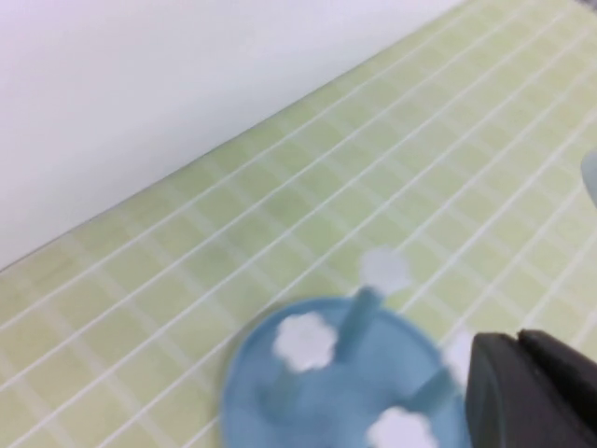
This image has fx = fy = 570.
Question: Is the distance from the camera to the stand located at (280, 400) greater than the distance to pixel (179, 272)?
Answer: No

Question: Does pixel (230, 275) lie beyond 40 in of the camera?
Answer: No

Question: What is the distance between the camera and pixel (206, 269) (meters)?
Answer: Somewhere near 0.556 m.

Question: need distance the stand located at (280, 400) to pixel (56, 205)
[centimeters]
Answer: ~26.7 cm

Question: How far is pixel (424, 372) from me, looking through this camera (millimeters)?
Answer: 509 mm, roughly.

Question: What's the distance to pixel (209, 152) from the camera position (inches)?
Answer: The depth is 25.5 in.

